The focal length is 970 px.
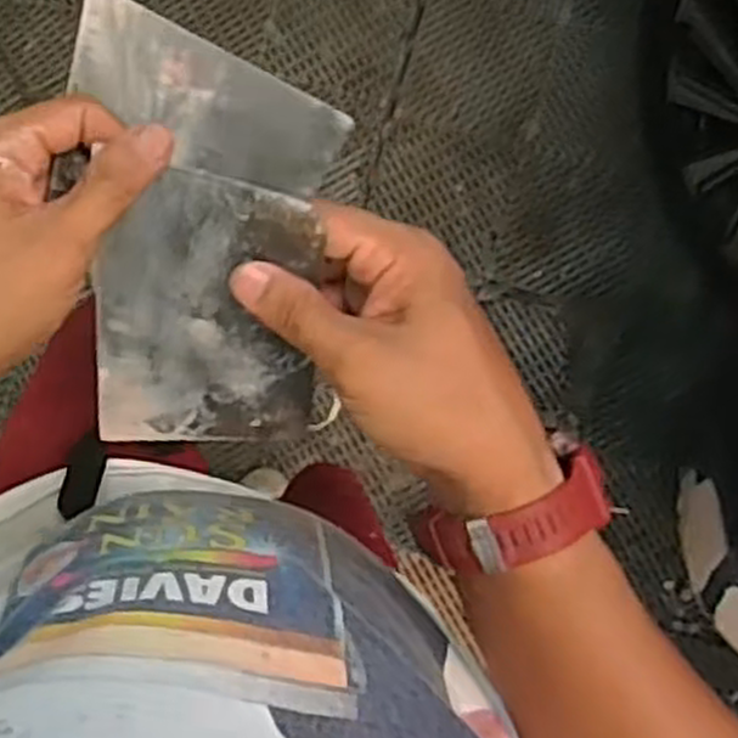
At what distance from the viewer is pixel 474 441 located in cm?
38.7

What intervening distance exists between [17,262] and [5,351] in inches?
1.39

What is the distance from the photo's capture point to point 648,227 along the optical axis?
1.50m

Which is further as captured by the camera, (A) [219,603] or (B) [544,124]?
(B) [544,124]

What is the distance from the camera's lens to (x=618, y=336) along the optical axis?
5.069 feet

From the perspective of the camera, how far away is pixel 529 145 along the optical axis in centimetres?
149.1

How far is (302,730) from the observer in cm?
33.9

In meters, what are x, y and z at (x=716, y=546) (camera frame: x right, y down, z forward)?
(0.366, 0.188, 1.135)

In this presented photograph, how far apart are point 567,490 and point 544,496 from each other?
1.2 centimetres

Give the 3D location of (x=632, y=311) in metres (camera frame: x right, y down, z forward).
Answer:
(0.384, -0.090, 1.528)

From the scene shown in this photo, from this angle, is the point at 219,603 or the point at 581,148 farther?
the point at 581,148

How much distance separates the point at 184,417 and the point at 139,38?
6.79 inches

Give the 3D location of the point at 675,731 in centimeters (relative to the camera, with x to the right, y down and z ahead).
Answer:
(11.3, 13.6, 40.0)

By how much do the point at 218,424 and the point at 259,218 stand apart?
0.346ft

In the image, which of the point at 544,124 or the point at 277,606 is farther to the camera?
the point at 544,124

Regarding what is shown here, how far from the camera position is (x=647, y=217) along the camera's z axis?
4.900ft

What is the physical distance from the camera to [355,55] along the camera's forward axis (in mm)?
1463

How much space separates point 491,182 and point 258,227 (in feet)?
3.75

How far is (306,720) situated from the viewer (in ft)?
1.13

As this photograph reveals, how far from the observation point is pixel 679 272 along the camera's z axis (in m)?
1.48

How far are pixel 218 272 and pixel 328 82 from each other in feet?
3.69
